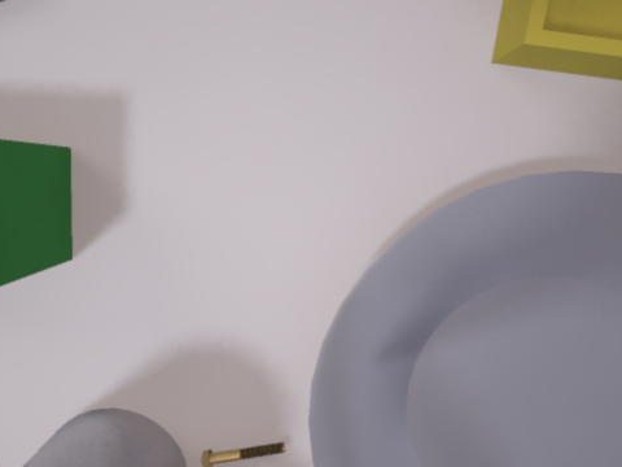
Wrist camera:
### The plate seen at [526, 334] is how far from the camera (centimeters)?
18.9 cm

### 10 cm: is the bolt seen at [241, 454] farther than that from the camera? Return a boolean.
true

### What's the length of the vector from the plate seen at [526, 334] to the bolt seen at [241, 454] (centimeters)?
13.7 cm

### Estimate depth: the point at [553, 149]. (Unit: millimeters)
182 mm

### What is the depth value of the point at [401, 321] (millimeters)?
180 mm

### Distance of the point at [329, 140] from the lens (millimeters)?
180 mm

